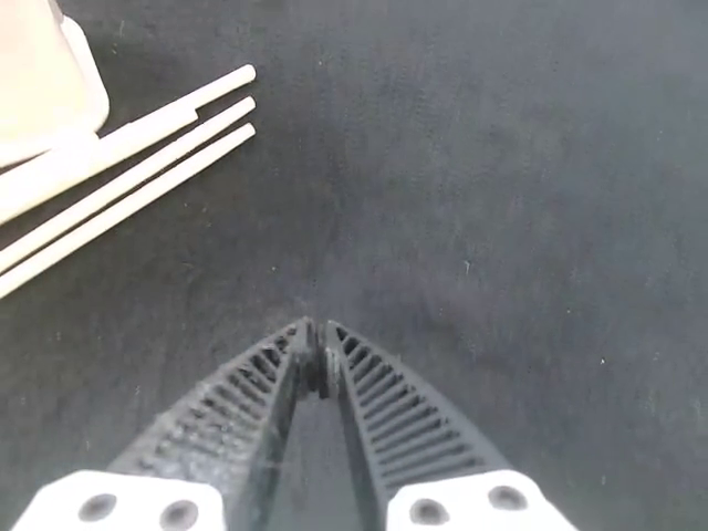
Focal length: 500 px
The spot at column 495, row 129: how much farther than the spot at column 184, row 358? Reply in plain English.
Depth difference is 3.6 centimetres.
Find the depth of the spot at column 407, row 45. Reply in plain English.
22.2 centimetres.
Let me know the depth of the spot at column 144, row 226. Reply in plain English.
Its depth is about 18.7 centimetres.
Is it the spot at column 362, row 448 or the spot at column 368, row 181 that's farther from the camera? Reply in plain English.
the spot at column 368, row 181
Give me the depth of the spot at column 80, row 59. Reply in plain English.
That's 20.0 centimetres.
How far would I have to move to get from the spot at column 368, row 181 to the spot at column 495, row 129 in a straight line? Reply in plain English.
Close to 5.8 centimetres.
